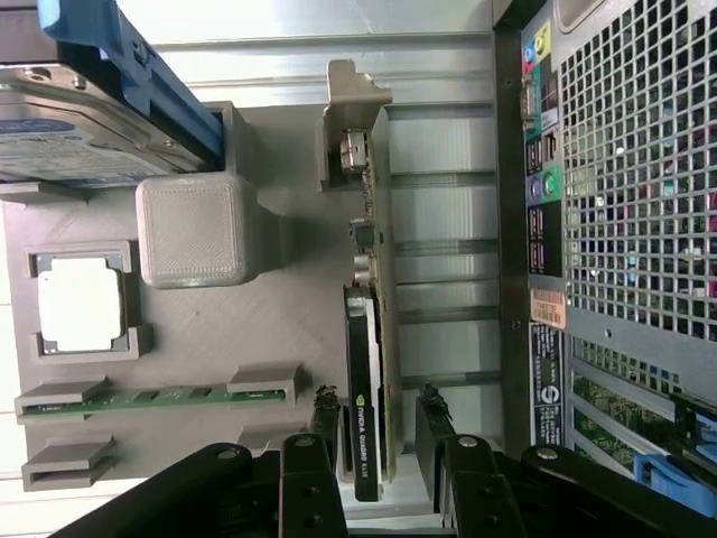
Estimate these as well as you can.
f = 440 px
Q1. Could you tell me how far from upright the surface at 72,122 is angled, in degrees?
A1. 1

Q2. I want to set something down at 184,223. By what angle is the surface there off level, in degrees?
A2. 2

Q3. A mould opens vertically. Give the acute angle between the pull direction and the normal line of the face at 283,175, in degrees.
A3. 2

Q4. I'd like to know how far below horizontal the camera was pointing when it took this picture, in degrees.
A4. 87

